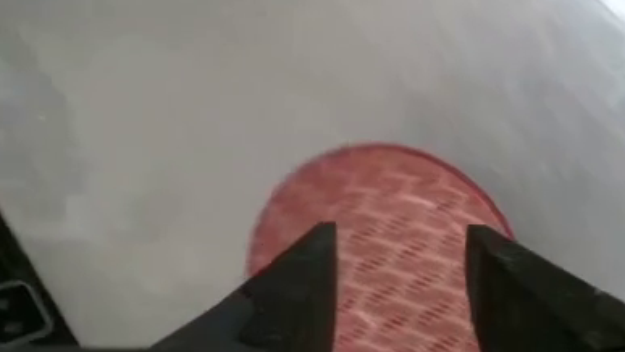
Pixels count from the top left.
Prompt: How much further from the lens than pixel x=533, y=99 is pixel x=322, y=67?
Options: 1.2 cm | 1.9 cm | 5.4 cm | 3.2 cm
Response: 5.4 cm

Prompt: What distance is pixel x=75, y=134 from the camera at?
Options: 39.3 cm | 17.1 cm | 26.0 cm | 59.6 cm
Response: 39.3 cm

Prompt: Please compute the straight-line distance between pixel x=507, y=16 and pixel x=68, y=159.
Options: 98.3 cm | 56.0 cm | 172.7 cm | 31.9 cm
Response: 31.9 cm

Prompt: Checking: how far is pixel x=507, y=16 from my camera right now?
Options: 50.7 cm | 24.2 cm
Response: 24.2 cm

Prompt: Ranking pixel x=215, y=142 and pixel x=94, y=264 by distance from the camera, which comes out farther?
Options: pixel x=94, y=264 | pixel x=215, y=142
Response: pixel x=94, y=264

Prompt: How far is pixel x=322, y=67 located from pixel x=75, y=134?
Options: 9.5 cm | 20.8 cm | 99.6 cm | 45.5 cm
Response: 20.8 cm

